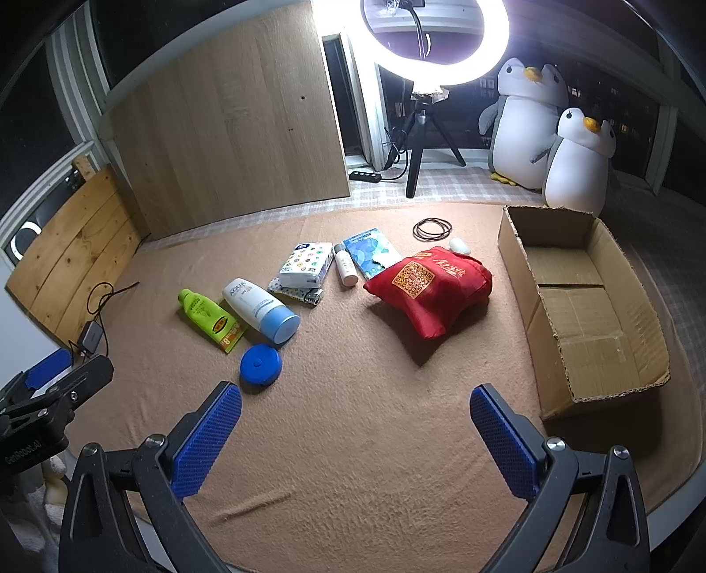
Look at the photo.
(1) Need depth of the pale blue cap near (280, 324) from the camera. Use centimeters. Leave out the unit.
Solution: 29.5
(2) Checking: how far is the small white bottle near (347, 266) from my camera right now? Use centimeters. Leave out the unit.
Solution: 34.4
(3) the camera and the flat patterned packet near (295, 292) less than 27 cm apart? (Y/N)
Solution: N.
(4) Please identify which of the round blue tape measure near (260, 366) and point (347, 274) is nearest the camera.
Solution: round blue tape measure near (260, 366)
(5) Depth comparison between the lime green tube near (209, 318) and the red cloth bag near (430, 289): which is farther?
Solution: lime green tube
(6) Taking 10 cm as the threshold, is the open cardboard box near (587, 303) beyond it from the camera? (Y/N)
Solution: Y.
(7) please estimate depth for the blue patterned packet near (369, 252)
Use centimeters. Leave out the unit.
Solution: 37.0
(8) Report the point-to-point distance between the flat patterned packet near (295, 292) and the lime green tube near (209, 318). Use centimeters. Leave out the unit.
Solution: 13.2
